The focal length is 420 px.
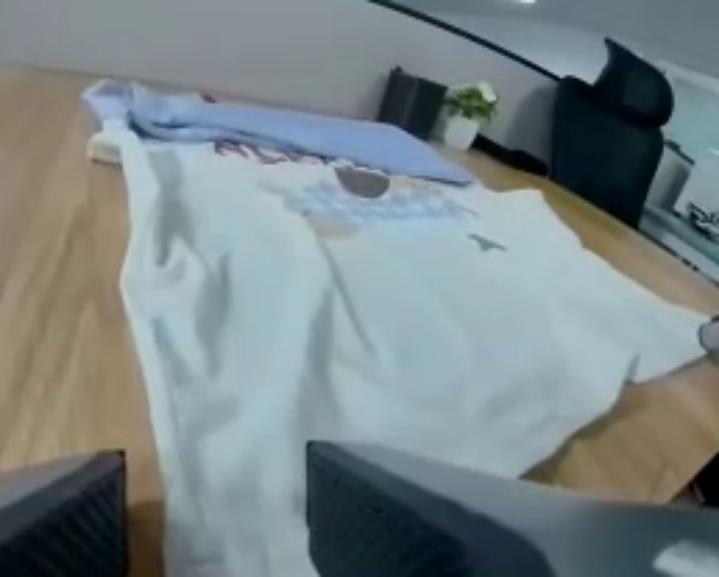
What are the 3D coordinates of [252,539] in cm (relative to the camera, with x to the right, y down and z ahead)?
(-2.6, 7.2, 11.0)

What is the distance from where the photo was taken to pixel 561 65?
5178 mm

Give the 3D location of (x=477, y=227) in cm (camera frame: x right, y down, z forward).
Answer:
(11.0, -5.5, 40.3)

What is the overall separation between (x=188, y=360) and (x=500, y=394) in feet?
0.475

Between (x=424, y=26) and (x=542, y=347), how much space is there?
2.637 feet

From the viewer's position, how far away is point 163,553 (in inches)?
3.74

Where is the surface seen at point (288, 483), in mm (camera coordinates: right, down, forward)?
(-19, 61, 127)

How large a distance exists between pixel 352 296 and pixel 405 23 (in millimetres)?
792

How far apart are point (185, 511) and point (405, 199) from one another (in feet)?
1.116

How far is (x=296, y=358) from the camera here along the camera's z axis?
167 mm

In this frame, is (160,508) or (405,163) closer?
(160,508)

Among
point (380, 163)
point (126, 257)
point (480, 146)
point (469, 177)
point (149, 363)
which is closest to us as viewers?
point (149, 363)

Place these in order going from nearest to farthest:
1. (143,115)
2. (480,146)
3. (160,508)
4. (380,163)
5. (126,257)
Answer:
(160,508), (126,257), (143,115), (380,163), (480,146)

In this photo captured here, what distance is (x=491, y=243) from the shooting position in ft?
1.241

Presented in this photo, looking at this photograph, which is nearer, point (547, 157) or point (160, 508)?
point (160, 508)

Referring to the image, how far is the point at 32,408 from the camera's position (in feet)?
0.340

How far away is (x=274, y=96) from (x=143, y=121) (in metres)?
0.463

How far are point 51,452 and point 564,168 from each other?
3.972ft

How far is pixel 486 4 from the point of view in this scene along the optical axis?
5728 millimetres

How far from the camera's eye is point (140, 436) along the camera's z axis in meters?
0.117

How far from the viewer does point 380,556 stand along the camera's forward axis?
0.257 ft

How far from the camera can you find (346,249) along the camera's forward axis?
10.67 inches

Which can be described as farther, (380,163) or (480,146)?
(480,146)
